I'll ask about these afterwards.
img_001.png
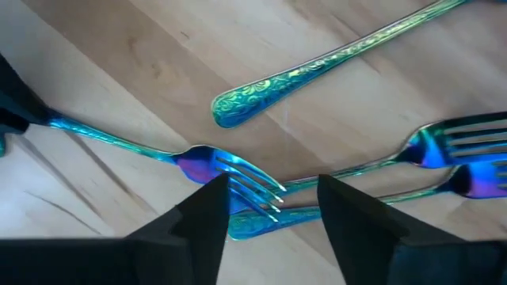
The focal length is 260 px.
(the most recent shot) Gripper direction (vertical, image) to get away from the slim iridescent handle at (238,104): down.
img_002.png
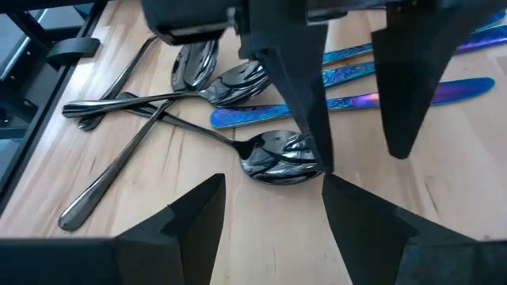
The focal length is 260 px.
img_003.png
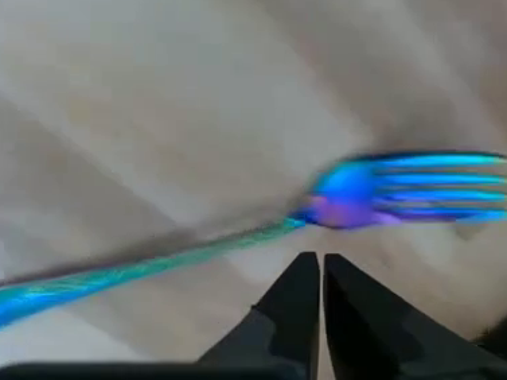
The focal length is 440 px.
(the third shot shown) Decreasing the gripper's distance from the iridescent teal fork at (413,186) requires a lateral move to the right.
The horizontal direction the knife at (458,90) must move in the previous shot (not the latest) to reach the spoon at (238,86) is left.
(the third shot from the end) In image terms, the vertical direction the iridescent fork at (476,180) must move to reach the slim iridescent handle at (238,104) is up.
